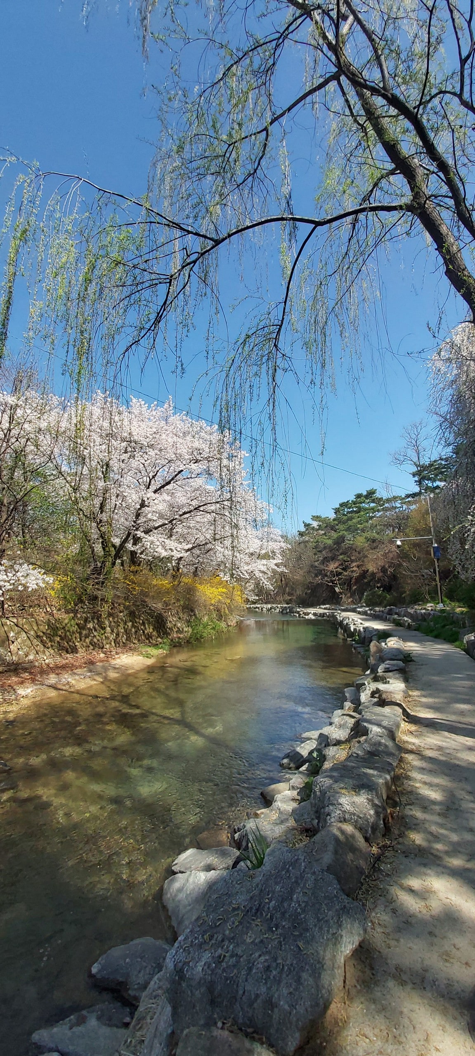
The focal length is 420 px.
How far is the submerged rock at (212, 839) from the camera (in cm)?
351.6
